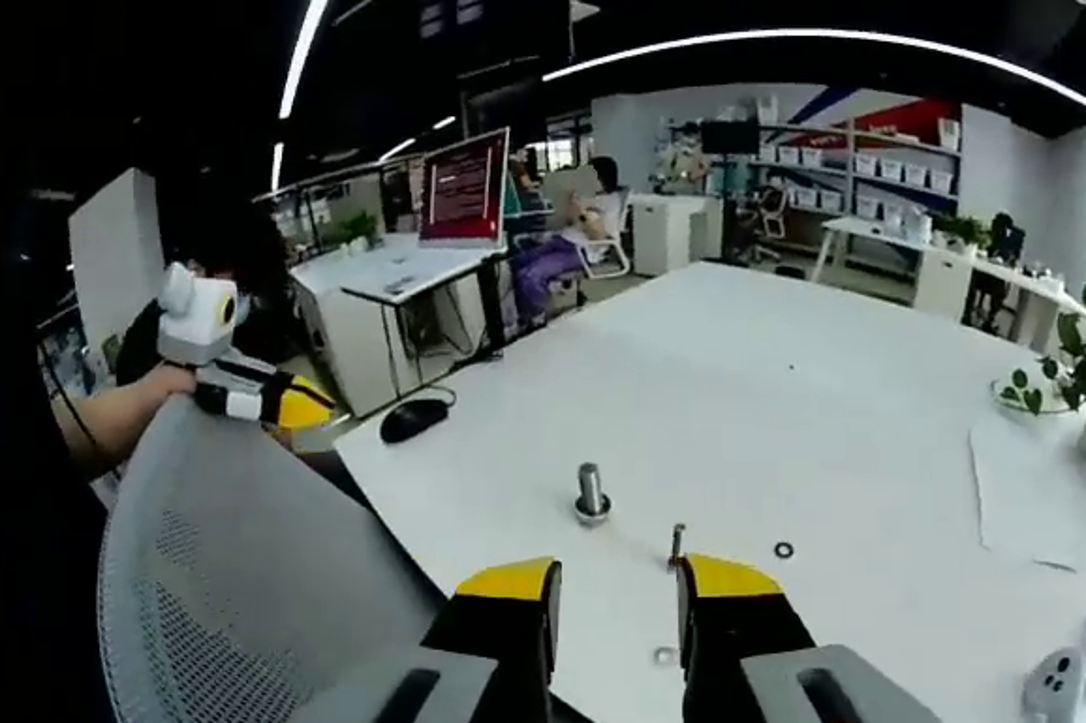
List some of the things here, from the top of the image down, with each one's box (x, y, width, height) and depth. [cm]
1. computer monitor: [419, 128, 90, 120]; 75.5 cm
2. white storage bin: [855, 152, 22, 25]; 376.0 cm
3. black computer mouse: [380, 398, 69, 45]; 53.3 cm

